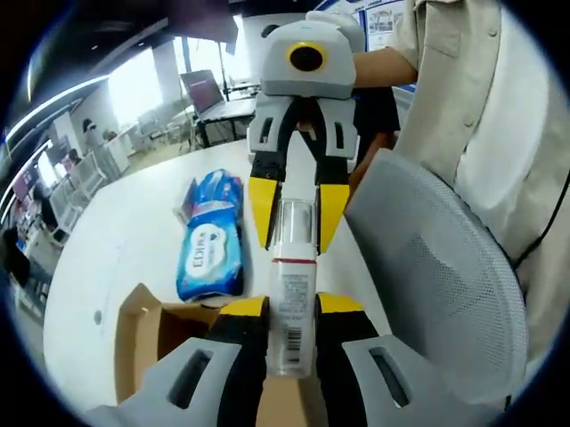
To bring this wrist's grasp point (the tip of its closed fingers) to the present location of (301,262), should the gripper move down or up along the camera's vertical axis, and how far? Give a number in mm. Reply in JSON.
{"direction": "up", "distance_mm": 20}

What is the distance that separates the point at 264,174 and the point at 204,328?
0.832 ft

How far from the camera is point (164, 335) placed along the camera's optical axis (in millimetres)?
147

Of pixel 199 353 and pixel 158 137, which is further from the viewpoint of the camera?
pixel 158 137

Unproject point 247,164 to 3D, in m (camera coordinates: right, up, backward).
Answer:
(-0.139, 0.147, -0.558)

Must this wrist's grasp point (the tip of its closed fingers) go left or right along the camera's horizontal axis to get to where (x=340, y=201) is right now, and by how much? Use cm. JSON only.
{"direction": "right", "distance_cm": 3.5}

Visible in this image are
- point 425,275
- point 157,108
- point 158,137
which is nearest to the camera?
point 425,275

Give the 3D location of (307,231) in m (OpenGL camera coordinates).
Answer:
(0.010, -0.013, -0.119)

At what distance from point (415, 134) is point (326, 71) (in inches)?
8.24

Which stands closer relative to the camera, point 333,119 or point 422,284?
point 333,119

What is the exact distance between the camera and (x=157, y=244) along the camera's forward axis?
0.352 m

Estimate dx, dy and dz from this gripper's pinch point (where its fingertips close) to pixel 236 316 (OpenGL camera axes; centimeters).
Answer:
(-2.4, 0.0, 4.6)

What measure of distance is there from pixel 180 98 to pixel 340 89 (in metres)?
4.888

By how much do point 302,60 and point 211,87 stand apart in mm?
962

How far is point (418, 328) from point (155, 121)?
4880 millimetres

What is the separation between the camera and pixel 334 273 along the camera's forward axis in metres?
0.285

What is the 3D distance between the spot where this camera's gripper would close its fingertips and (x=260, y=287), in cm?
17.4

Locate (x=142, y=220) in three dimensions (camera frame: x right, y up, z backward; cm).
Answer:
(-43.0, -2.4, -41.7)

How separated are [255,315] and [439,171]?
0.932ft

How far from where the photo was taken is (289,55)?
0.318 feet

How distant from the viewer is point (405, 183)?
10.22 inches

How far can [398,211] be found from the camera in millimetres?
279

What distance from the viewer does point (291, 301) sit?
10.0 centimetres

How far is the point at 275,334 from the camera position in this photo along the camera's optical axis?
9.1 cm

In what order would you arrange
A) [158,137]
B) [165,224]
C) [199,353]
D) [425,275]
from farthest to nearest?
[158,137]
[165,224]
[425,275]
[199,353]

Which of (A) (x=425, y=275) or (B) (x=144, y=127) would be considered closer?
(A) (x=425, y=275)

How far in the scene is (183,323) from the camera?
19.0cm
